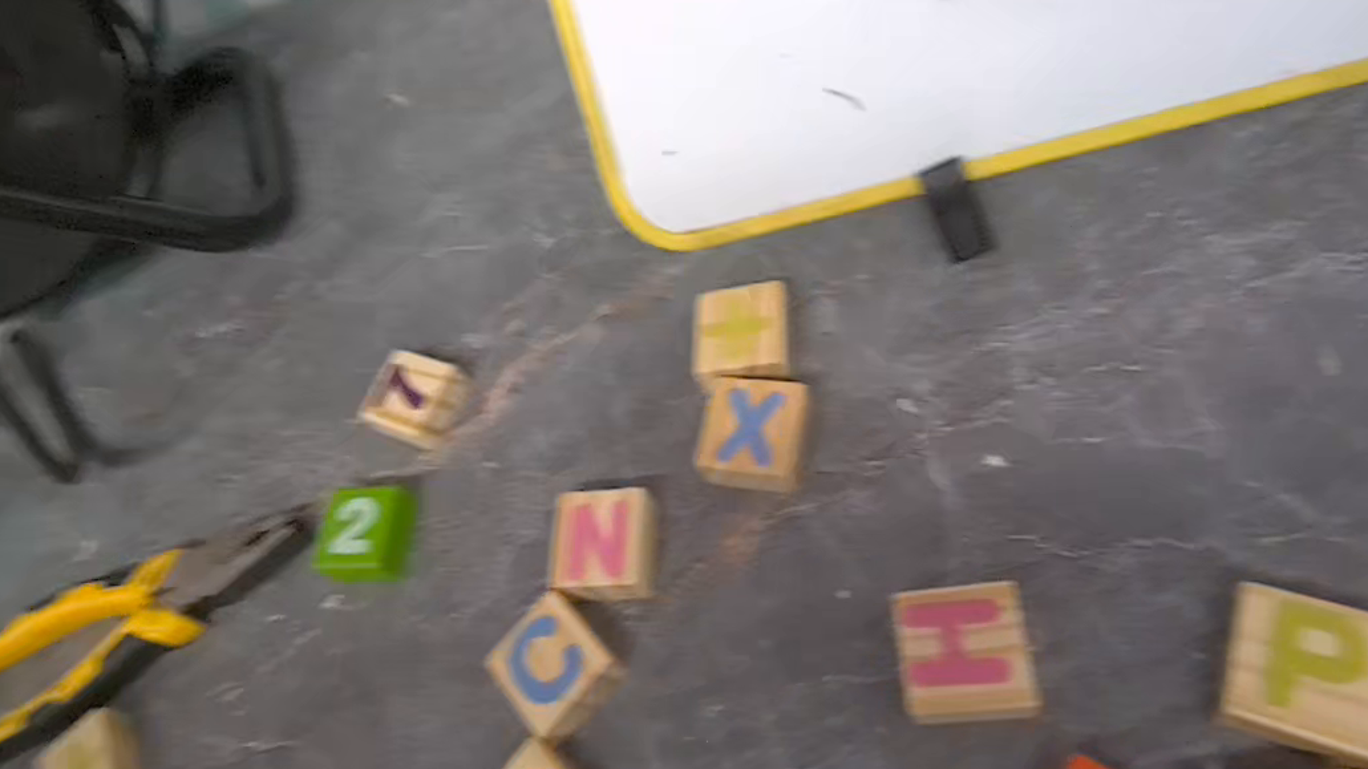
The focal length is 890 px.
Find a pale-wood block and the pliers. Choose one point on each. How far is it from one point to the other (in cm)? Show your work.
Pale-wood block: pixel (1316, 663), depth ≈ 20.1 cm
Pliers: pixel (157, 597), depth ≈ 34.4 cm
Gap across the image ≈ 33.5 cm
Depth gap = 34.4 − 20.1 = 14.3 cm
Total distance = √(gap across the image² + depth gap²) = √(33.5² + 14.3²) = 36.4 cm
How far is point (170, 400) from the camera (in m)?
0.42
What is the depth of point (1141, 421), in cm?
25.2
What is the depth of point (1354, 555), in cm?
21.9
